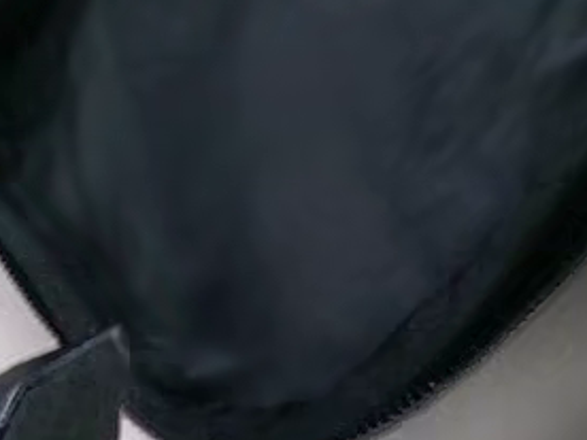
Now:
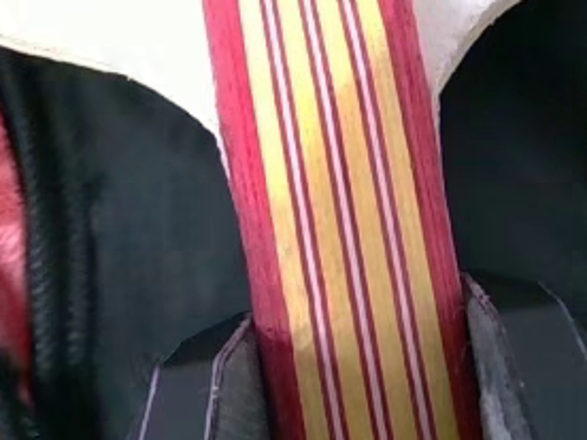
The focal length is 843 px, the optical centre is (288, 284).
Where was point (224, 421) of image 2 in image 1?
on the gripper
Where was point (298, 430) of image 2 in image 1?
moved
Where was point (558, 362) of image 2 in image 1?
on the gripper
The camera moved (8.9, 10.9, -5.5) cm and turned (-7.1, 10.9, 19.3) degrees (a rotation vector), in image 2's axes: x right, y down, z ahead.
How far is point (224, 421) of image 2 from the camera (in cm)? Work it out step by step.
Match in image 1: it moves with the camera, so can't triangulate
Depth by eye ≈ 7.7 cm
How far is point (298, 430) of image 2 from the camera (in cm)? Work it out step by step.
Match in image 1: it moved, so can't triangulate
Depth by eye ≈ 9.0 cm
